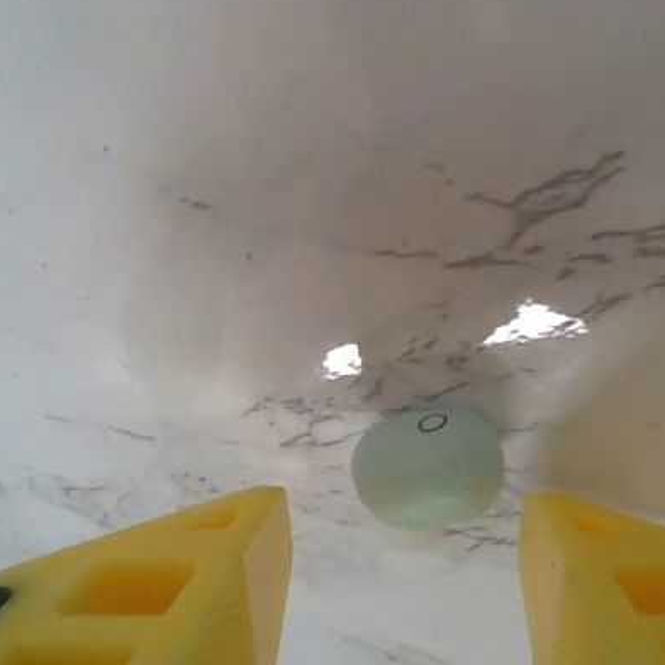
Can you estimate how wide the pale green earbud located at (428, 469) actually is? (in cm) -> 2.3cm
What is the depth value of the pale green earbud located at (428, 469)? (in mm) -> Somewhere near 93mm.
